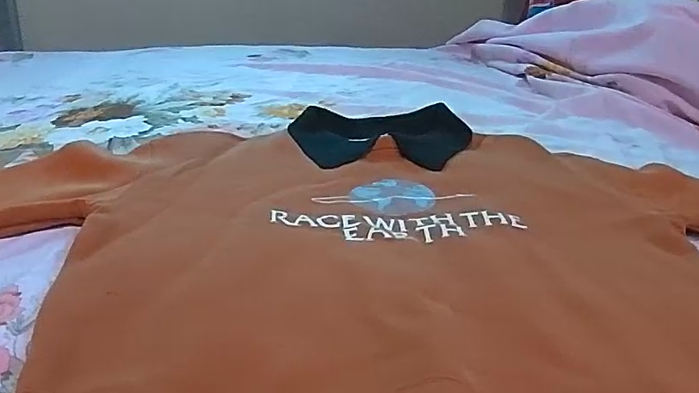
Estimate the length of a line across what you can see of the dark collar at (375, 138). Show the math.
True span ≈ 20.3 cm
Edges: (295, 140), (472, 136)
Span in pixels = sqrt((472 - 295)^2 + (140 - 136)^2) = 177 px
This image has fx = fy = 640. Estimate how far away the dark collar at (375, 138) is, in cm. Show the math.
Depth = focal length * true span / span in pixels = 640 * 20.3 / 177 = 73.4 cm
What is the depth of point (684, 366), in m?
0.353
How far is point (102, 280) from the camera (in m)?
0.403
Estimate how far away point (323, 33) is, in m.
1.928
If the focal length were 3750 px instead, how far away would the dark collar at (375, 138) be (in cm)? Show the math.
Depth = focal length * true span / span in pixels = 3750 * 20.3 / 177 = 430.1 cm
